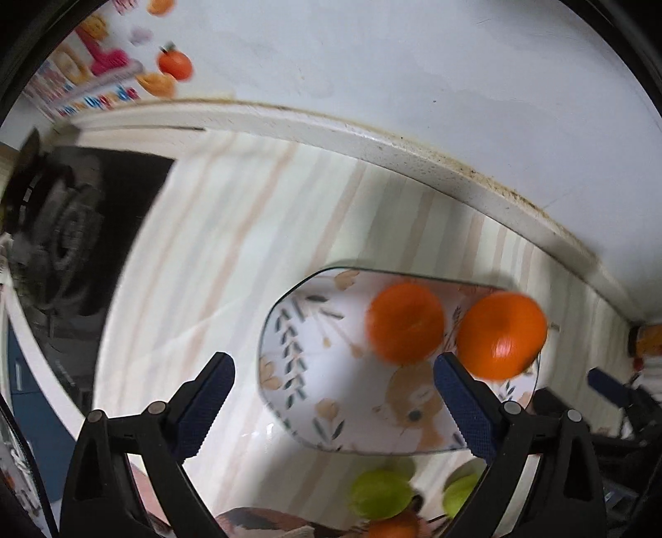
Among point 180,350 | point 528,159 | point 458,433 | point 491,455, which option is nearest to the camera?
point 491,455

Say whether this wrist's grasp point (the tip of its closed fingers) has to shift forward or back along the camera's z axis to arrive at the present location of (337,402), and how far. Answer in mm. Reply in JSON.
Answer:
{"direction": "forward", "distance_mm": 77}

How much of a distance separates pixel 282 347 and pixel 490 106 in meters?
0.263

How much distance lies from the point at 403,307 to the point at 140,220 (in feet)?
1.040

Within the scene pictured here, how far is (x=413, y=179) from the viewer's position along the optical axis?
0.833 feet

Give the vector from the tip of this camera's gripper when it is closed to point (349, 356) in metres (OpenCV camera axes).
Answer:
(0.015, 0.032, 0.086)

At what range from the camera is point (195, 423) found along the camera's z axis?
0.067 metres

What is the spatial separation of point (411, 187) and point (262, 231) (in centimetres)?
16.4

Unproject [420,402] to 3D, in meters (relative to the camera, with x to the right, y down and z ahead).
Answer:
(0.081, 0.113, 0.208)

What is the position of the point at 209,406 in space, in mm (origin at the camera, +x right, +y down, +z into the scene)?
(-47, 47, 80)

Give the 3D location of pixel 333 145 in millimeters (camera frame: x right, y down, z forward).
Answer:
(1, -148, 249)

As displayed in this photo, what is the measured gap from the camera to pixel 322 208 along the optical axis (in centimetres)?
24.9

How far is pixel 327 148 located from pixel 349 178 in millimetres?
46

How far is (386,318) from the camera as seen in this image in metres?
0.176

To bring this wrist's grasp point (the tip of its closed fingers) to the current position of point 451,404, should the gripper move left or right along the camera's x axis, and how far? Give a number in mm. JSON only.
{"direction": "right", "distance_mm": 49}

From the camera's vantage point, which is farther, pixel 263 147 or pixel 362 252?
pixel 263 147

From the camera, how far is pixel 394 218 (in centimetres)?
24.7

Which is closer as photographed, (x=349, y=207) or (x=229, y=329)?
(x=229, y=329)

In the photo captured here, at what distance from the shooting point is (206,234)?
24.4 centimetres

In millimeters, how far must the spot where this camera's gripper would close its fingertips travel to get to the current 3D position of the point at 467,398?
74

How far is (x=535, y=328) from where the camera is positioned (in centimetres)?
14.8

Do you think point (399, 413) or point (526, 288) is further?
point (526, 288)

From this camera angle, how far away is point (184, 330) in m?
0.226

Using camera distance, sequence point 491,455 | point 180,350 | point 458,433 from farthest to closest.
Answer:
point 180,350, point 458,433, point 491,455

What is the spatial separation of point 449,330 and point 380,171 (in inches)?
7.08

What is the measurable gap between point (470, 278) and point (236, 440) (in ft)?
0.958

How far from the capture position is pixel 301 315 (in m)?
0.215
